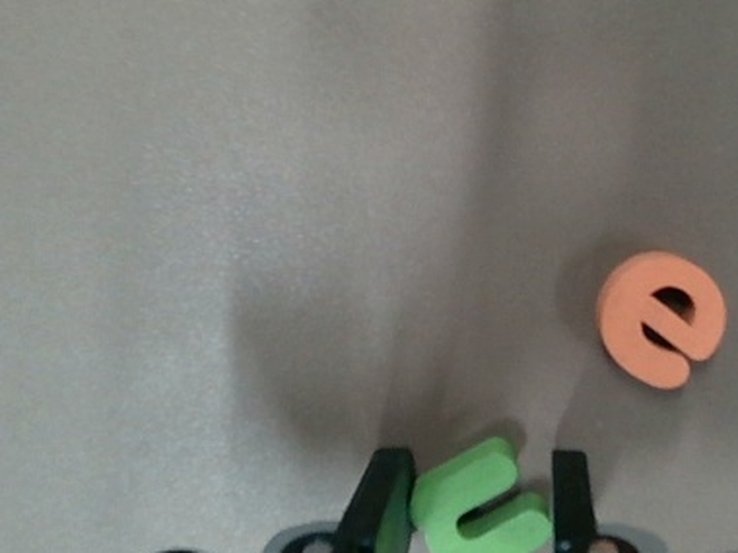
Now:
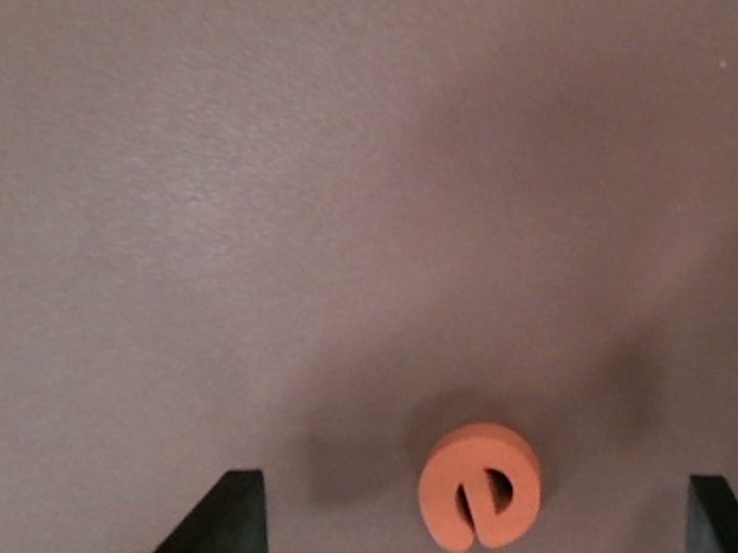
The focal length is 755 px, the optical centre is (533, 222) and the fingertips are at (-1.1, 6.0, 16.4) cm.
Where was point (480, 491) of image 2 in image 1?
[661, 316]
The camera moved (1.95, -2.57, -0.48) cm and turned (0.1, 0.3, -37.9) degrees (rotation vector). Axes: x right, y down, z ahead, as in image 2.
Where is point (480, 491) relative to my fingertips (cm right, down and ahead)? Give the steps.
In image 1: (661, 316)
Lens distortion: small
Corrected for the turn = (661, 316) rotated by (-0.1, -0.3, 37.9) degrees = (572, 375)
Parallax in y = 375 - 491 = -116 px
Pixels from centre = 375 - 222 = 153 px
Depth = (focal length * move down - pixels from centre * move ahead) / parallax = (755 * (-2.57) - 153 * (-0.48)) / (-116) = (-1940.35 - (-73.44)) / (-116) = -1866.91 / (-116) = 16.1 cm
Right of the camera = (x - centre x) * depth / focal length = (480 - 533) * 16.1 / 755 = -1.1 cm
Down from the camera = (y - centre y) * depth / focal length = (491 - 222) * 16.1 / 755 = 5.7 cm
Offset = (right, down, depth) - fingertips = (-1.1, 5.7, 16.1) - (-1.1, 6.0, 16.4) = (0.0, -0.3, -0.3) cm
Would closing now pinch that exact spot? yes
